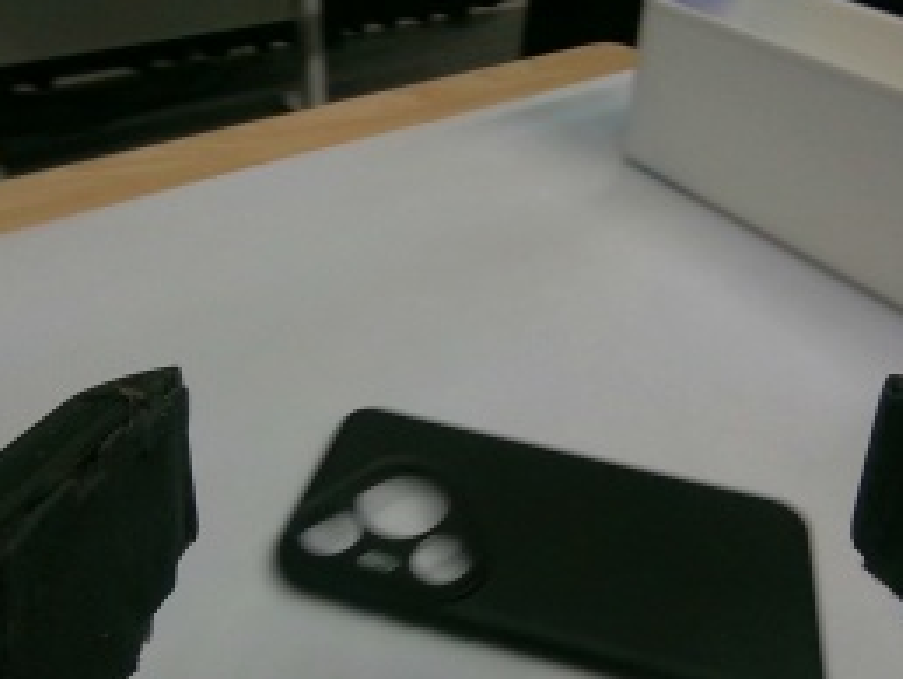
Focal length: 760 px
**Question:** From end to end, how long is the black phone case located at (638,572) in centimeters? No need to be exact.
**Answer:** 16 cm

